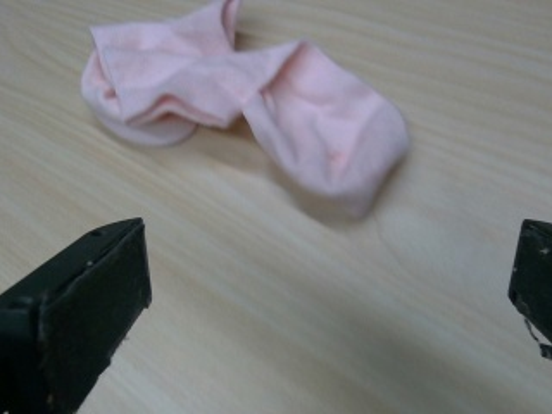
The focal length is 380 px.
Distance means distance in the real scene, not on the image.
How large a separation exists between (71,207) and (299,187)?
0.410 ft

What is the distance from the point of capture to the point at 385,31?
213mm

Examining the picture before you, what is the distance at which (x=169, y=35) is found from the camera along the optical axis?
0.220 m

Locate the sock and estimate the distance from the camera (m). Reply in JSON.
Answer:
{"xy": [276, 104], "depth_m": 0.203}

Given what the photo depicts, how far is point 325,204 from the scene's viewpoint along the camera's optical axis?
0.580 feet

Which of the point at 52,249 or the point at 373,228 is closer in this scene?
the point at 373,228

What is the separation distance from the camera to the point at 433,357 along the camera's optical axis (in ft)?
0.460

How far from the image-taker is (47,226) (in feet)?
0.678

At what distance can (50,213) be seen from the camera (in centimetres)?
21.0

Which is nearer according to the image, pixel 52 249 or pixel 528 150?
pixel 528 150

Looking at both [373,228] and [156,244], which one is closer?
[373,228]

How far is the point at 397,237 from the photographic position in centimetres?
16.3

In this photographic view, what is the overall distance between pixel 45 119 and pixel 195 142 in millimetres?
108

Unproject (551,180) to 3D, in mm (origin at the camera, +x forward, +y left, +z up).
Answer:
(158, -122, 12)

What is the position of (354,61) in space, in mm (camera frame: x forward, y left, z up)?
(209, -45, 82)

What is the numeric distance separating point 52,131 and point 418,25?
0.228 m

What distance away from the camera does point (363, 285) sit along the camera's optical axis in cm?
15.7

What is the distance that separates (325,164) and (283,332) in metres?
0.081
